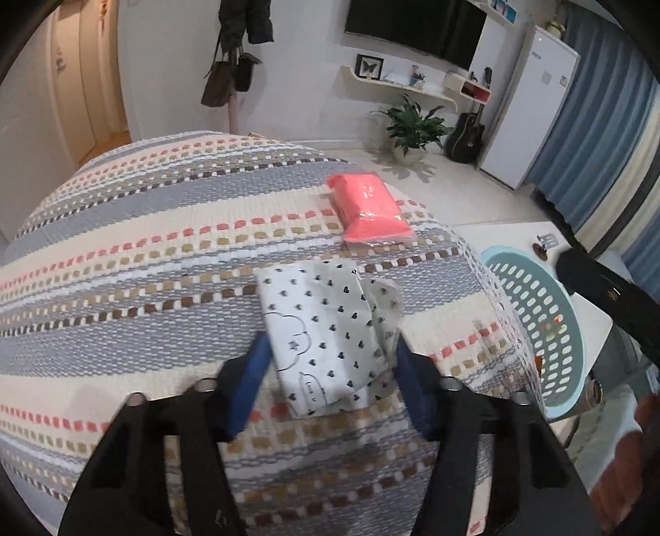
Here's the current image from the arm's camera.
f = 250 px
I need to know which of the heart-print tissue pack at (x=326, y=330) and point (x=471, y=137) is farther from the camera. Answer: point (x=471, y=137)
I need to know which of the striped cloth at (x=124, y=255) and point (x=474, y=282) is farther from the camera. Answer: point (x=474, y=282)
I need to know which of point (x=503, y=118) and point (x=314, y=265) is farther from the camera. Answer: point (x=503, y=118)
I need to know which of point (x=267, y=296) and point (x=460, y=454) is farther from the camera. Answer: point (x=267, y=296)
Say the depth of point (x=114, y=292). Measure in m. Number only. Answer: 0.119
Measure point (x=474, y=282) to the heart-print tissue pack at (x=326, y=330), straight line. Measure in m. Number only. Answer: 0.128
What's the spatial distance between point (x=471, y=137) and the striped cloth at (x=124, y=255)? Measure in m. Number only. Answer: 2.566
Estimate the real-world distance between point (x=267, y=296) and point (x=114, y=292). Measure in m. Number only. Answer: 0.107
